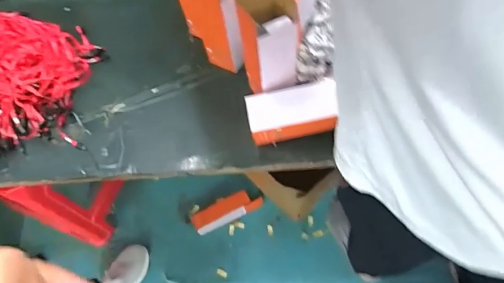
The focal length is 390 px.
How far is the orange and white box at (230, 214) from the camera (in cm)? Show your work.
Opposite edges: (195, 229), (261, 196)
True size ≈ 26.0 cm
Apparent size = √((261 − 195)² + (229 − 196)²) = 74 px
Distance = focal length × true size ÷ apparent size = 390 × 26.0 ÷ 74 = 137.0 cm
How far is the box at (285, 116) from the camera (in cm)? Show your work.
Opposite edges: (248, 122), (337, 103)
True size ≈ 14.8 cm
Apparent size = √((337 − 248)² + (122 − 103)²) = 91 px
Distance = focal length × true size ÷ apparent size = 390 × 14.8 ÷ 91 = 63.4 cm
